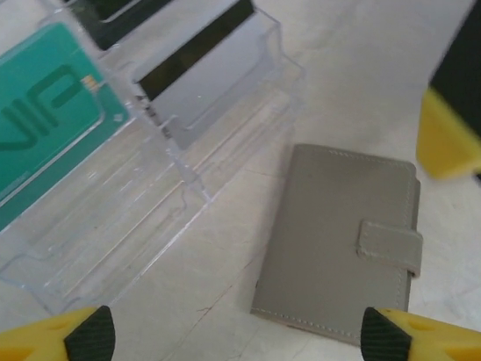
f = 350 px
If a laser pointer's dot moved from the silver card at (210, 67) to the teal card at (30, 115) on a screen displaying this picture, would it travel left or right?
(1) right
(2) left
2
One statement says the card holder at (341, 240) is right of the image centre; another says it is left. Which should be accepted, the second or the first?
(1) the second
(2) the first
2
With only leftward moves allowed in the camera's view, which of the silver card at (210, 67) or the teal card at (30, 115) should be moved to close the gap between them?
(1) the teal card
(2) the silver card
2
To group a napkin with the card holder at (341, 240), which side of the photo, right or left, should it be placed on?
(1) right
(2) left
1
